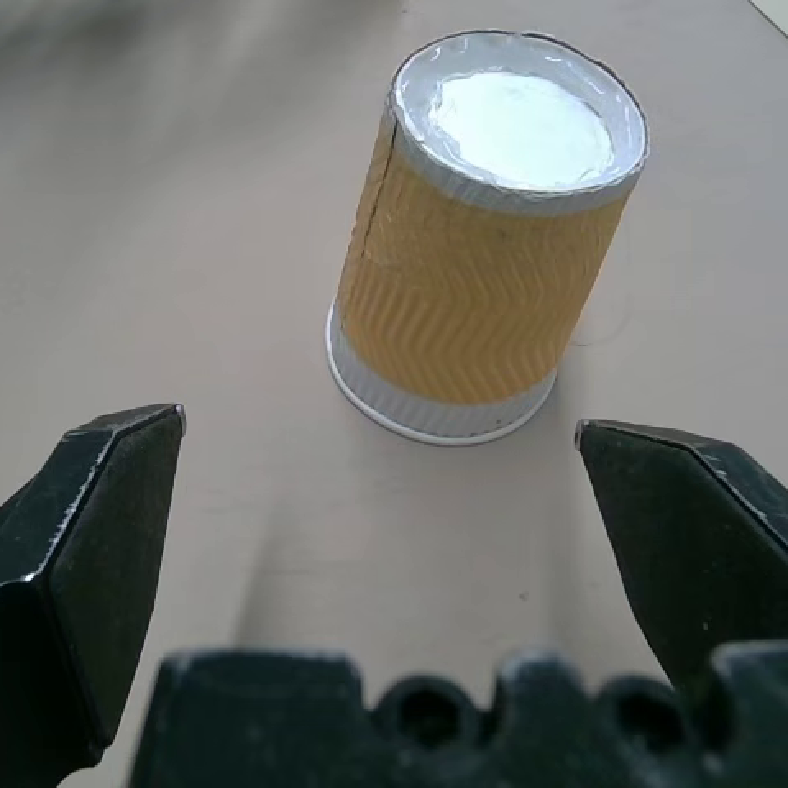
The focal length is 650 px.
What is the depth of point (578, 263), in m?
0.138
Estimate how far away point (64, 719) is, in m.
0.064
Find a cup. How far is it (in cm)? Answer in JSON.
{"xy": [493, 312], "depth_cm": 14.1}
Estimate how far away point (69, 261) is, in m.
0.200
